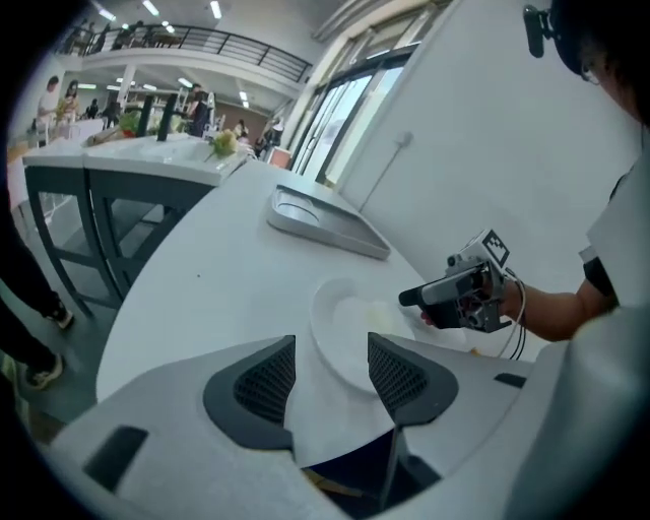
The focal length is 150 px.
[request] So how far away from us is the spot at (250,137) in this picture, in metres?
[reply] It's roughly 3.44 metres from the lens.
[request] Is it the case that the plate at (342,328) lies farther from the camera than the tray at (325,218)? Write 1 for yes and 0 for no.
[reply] 0
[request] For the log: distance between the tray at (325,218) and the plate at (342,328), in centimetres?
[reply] Best guess: 29 centimetres.
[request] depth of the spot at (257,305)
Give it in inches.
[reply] Its depth is about 5 inches.
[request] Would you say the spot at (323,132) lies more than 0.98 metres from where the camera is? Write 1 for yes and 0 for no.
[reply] 1
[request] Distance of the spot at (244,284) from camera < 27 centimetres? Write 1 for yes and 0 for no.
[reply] 1
